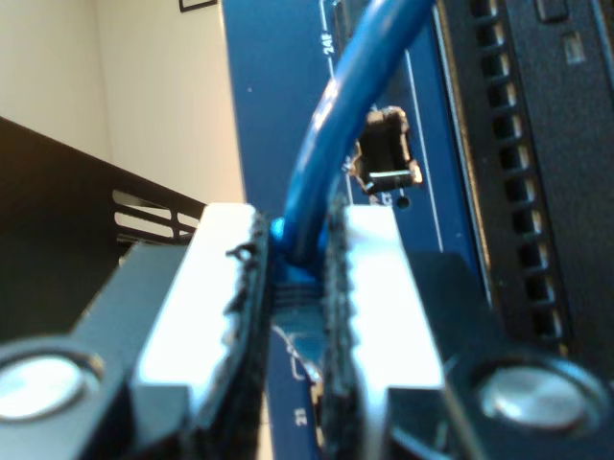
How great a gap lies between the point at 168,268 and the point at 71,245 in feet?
0.860

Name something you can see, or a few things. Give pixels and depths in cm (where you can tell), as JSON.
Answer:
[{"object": "cable", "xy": [337, 125]}, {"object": "translucent blue plug", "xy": [291, 281], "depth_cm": 10.2}]

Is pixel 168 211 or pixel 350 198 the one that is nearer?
pixel 350 198

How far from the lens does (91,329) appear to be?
0.070m

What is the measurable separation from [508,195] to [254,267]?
1.81 inches

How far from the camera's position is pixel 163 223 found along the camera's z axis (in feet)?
1.449

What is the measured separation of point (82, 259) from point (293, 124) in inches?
9.63

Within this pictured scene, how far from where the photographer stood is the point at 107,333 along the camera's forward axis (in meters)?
0.070

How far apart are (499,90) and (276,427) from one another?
0.075 metres

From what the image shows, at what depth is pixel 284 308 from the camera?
0.341 ft

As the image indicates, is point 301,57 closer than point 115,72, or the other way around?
point 301,57

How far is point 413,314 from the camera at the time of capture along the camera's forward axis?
7.3cm

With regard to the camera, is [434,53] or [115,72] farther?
[115,72]

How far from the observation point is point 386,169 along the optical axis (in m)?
0.115

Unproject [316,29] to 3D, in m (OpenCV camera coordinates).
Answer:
(0.000, -0.041, 0.122)

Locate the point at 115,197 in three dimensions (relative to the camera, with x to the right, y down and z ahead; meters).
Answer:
(-0.128, -0.020, 0.380)

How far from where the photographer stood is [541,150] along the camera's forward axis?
0.099 metres

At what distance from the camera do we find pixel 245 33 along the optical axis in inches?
4.92
